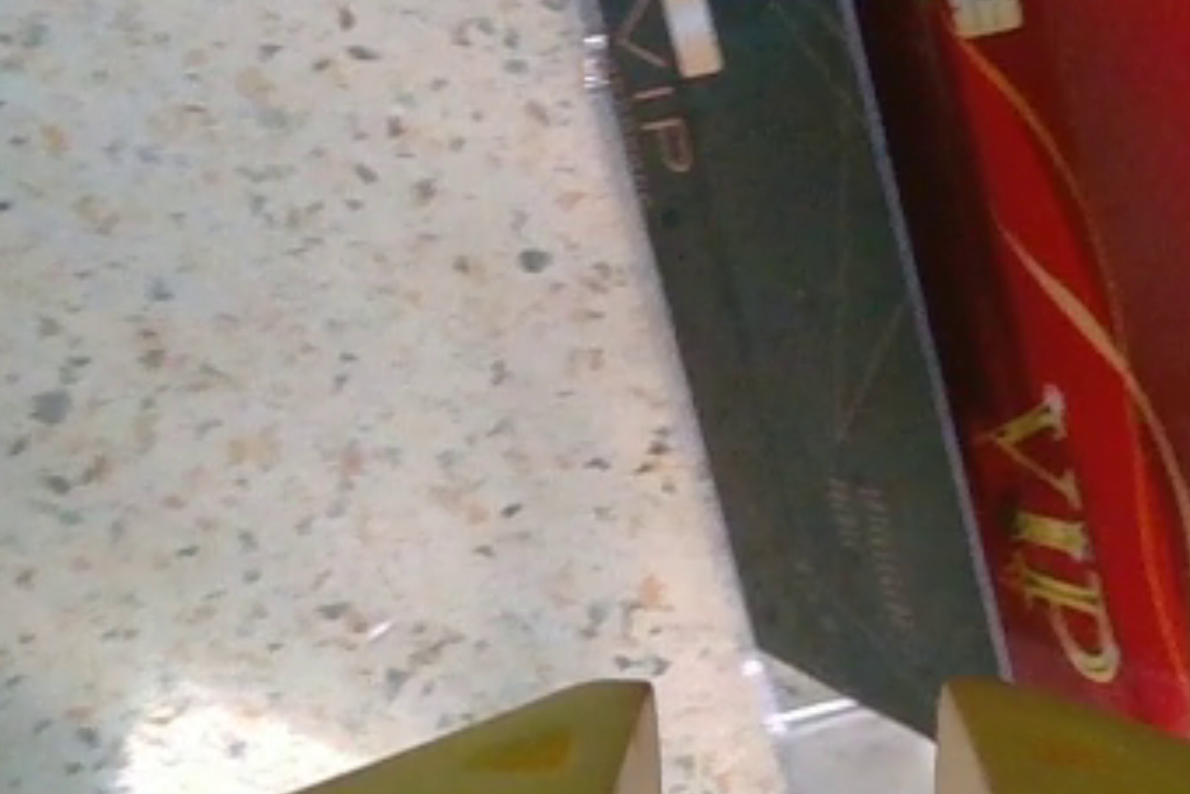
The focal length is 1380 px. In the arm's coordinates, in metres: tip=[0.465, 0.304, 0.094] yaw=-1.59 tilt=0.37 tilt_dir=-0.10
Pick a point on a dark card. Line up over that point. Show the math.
Dark card: pixel (792, 403)
Where the gripper would land: (779, 518)
Error right in the image ≈ 0.002 m
Error up in the image ≈ 0.014 m
Image right, in the arm's axes = (cos(yaw), sin(yaw)) = (cos(-1.59), sin(-1.59)) = (-0.019, -1.000)
Image up, in the arm's axes = (-sin(yaw), cos(yaw)) = (1.000, -0.019)
Move = error right × image right + error up × image up = 0.002 × (-0.019, -1.000) + 0.014 × (1.000, -0.019) = (0.014, -0.002) m
Target = tip + move = (0.465, 0.304) + (0.014, -0.002) = (0.479, 0.302) m
Length of the move = √(0.014² + (-0.002)²) = 0.014 m
Lined up before moving (within 0.02 m)? 0.014 < 0.02, so yes
